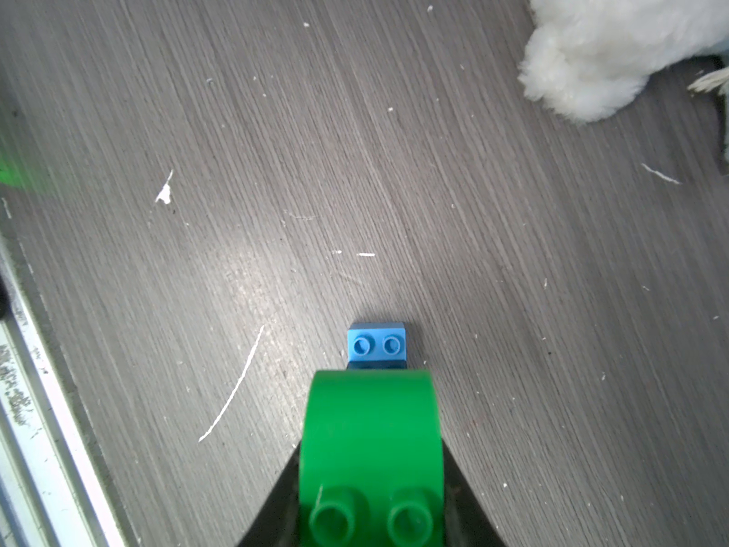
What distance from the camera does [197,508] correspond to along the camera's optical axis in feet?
0.644

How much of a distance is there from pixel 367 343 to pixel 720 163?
0.722 feet

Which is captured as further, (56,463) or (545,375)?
(56,463)

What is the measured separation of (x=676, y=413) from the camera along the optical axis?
17.0 centimetres

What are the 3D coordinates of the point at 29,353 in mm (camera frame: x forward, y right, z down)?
(204, -214, 48)

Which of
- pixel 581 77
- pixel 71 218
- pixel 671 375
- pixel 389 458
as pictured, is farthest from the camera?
pixel 71 218

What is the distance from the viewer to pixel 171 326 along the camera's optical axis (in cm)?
19.5

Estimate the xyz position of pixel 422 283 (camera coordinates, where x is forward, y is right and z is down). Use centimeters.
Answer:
(18.1, 3.4, 0.6)

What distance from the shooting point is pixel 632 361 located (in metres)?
0.171

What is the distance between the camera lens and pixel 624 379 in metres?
0.172

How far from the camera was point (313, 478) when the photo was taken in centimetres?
6.8

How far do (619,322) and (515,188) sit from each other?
9.5 cm

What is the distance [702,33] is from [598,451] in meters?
0.196

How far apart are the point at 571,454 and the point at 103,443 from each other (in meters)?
0.290

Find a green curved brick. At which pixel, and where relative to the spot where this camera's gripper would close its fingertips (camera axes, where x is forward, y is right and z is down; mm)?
(372,426), offset (-24, -3, -18)

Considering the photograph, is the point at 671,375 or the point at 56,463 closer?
the point at 671,375

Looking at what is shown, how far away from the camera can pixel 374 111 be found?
0.595 feet

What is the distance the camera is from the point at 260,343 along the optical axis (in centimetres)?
19.0

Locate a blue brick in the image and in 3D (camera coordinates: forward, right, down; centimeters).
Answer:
(377,345), at (16.3, 0.7, 3.6)
